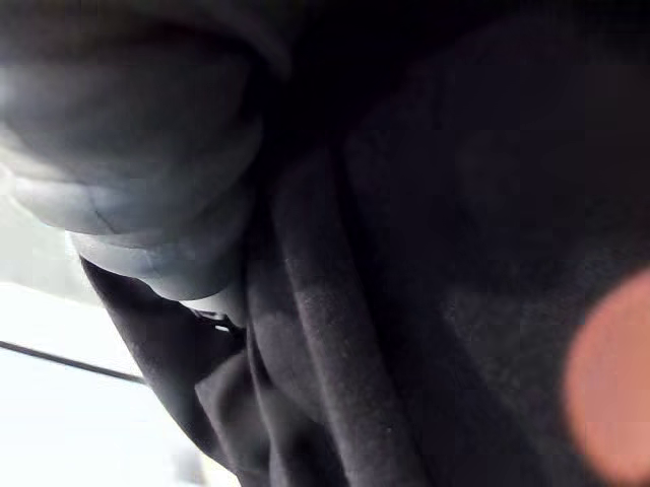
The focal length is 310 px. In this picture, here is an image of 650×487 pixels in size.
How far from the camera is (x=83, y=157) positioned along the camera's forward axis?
0.062 m

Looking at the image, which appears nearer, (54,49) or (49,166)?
(54,49)

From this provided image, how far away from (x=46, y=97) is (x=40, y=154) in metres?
0.016

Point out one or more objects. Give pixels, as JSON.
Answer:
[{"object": "dark cloth", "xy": [458, 254]}]

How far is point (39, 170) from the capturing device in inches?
2.50

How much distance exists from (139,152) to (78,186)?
17 mm

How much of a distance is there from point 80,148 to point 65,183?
0.42 inches

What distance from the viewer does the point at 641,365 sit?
0.079 meters

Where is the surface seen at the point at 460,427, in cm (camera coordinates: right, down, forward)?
(4.0, 4.7, 8.6)

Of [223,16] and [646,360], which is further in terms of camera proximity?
[646,360]

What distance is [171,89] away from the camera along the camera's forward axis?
0.060 meters

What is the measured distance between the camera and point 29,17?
6.1 cm

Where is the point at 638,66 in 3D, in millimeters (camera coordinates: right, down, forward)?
(78, -46, 72)

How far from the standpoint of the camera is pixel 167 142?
6.6cm

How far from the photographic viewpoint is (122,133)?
2.37 inches

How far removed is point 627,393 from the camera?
8.0 cm

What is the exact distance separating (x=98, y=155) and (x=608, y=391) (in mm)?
140
